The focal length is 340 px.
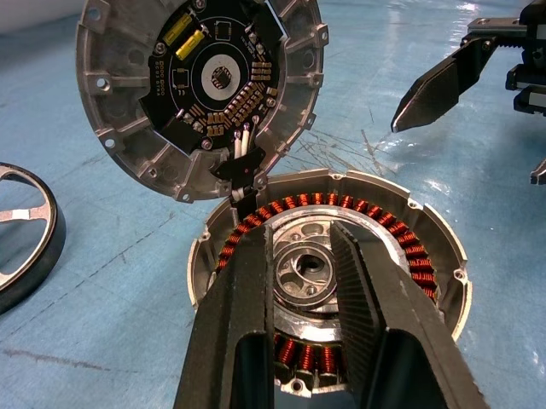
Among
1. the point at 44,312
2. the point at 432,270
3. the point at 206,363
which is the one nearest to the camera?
the point at 206,363

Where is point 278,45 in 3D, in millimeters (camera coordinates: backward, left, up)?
(-121, -2, 59)

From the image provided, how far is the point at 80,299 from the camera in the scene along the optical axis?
0.147 metres

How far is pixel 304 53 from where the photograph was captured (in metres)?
0.125

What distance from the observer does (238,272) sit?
0.245 ft

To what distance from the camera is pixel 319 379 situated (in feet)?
0.311

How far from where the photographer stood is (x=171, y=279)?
15.2 centimetres

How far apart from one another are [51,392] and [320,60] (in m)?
0.158

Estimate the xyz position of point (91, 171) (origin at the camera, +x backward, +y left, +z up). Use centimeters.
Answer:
(-21.9, 12.0, 2.4)

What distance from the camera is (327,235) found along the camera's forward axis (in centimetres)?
12.7

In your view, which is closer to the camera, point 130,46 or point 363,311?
point 363,311

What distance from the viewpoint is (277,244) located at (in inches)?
5.03

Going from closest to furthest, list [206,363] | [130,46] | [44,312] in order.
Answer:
1. [206,363]
2. [130,46]
3. [44,312]

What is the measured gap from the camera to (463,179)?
0.618 feet

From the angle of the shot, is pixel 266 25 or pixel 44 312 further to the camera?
pixel 44 312

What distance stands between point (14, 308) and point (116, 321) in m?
0.050

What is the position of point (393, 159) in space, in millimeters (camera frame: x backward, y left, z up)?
(-207, -74, 29)

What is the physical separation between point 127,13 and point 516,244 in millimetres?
179

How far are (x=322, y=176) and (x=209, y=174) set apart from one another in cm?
5.0

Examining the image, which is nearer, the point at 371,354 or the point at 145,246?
the point at 371,354

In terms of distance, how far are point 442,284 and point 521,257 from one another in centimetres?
6.0

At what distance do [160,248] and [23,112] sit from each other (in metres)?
0.234

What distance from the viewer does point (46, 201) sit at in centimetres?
16.4
